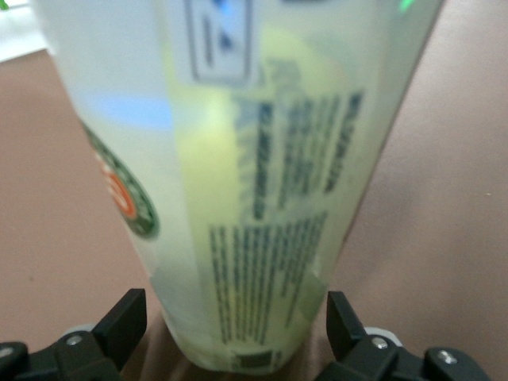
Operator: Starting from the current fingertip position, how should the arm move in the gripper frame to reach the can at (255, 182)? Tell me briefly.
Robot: 0.4 inches to the right, 2.9 inches up and 3.8 inches back to reach the can at (255, 182).
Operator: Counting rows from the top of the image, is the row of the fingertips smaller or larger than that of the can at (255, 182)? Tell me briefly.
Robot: The row number is larger for the fingertips.
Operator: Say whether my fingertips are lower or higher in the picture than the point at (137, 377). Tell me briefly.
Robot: In the picture, the fingertips appear higher than the point at (137, 377).
